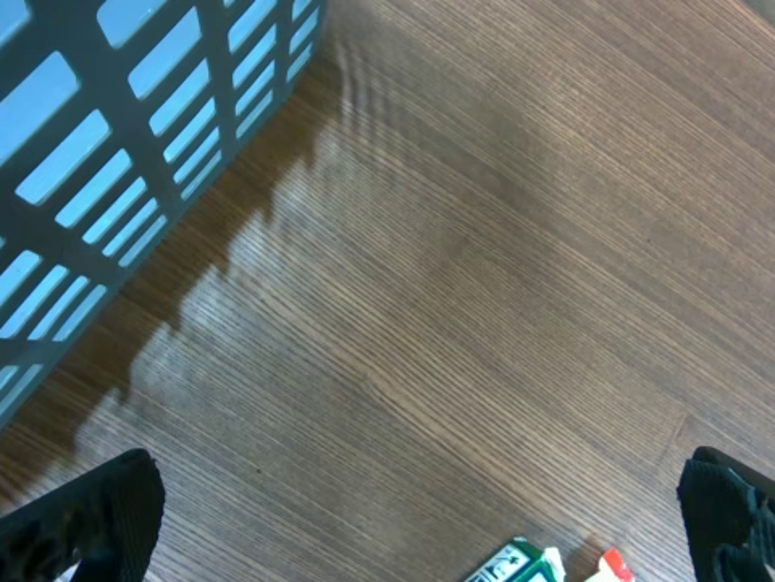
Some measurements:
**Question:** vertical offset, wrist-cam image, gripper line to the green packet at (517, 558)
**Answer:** 148 mm down

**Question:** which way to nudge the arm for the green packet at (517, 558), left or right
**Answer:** right

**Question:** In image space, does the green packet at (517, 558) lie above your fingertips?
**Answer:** no

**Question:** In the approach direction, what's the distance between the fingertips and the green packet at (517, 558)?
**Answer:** about 94 mm

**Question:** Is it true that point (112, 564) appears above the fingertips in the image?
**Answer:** no

